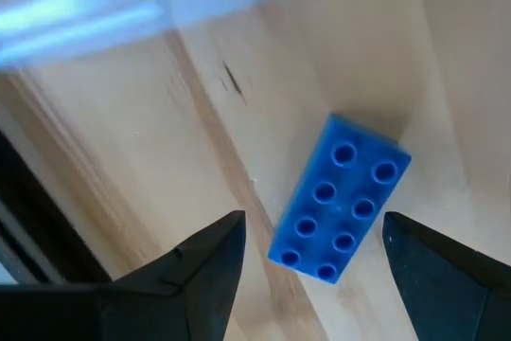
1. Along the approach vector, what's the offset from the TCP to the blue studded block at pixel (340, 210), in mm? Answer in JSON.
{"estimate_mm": 10}
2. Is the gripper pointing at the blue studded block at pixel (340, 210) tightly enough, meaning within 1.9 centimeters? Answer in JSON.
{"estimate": true}
